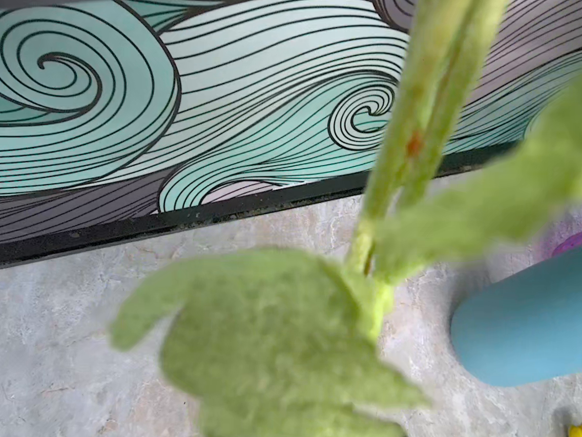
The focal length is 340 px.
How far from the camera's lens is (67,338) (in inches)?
15.37

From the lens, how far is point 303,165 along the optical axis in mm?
462

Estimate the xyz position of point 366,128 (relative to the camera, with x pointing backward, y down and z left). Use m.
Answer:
(-0.435, -0.105, -0.097)

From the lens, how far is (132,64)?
1.011ft

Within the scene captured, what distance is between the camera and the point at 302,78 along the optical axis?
35.5 cm

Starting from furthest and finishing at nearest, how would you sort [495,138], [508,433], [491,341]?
[495,138] > [508,433] > [491,341]

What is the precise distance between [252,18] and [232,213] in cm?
22.9

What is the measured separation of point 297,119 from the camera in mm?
399

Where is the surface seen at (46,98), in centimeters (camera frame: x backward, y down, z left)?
(-31.6, -9.1, 19.9)

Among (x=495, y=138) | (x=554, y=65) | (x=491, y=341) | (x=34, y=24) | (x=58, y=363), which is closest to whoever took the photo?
(x=34, y=24)

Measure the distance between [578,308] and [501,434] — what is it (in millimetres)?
203

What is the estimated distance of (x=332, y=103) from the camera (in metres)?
0.389

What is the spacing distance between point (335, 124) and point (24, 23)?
0.281 meters

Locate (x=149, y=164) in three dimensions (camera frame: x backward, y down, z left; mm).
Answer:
(-403, -54, 152)

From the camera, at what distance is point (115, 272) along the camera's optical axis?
1.379 ft

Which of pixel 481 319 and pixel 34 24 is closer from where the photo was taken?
pixel 34 24

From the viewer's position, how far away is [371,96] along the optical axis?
15.45 inches

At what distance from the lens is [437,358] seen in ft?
1.215

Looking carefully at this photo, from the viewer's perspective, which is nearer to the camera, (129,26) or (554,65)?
(129,26)

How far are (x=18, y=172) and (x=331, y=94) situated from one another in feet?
1.048

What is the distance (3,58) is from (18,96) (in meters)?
0.031

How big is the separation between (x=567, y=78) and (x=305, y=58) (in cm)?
36.6

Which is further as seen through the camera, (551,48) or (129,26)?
(551,48)
